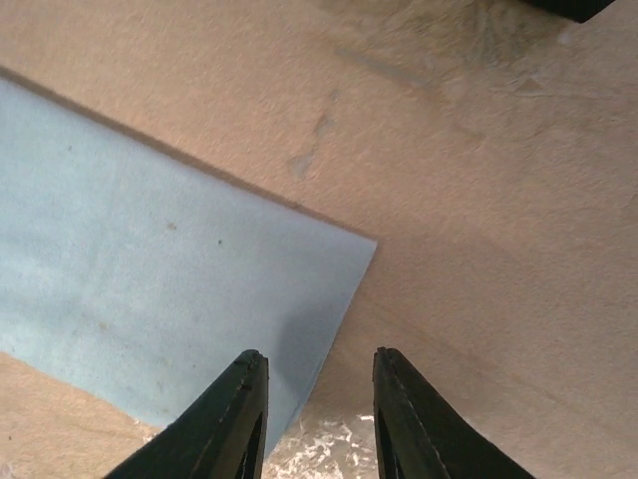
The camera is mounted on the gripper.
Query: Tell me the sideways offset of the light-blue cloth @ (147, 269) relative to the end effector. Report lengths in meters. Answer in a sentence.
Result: To be in line with the light-blue cloth @ (147, 269), the fingertips should slide 0.048 meters left.
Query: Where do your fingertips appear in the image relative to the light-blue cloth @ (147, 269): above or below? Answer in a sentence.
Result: In the image, the fingertips are below the light-blue cloth @ (147, 269).
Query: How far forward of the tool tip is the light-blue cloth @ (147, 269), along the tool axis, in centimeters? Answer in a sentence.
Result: Along the tool axis, the light-blue cloth @ (147, 269) sits beyond the tool tip by 2.0 centimeters.
